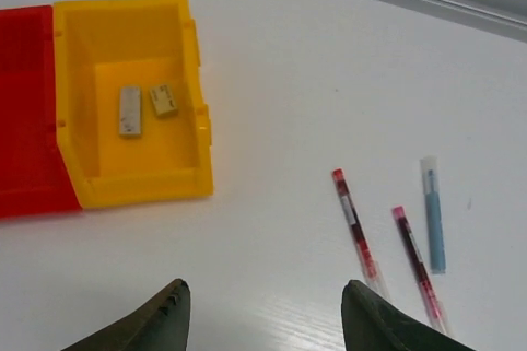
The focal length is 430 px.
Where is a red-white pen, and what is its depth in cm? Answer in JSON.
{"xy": [371, 271], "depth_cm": 40.4}
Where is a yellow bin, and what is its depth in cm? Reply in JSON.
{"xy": [114, 44], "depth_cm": 42.3}
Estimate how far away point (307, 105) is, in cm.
45.1
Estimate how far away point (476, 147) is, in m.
0.449
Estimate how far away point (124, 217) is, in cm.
40.9
